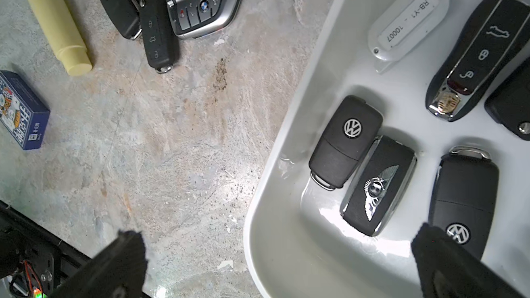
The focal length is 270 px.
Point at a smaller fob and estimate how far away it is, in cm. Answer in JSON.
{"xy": [353, 127], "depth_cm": 19.9}
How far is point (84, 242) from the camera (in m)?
0.34
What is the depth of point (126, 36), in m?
0.28
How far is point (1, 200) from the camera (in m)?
0.41
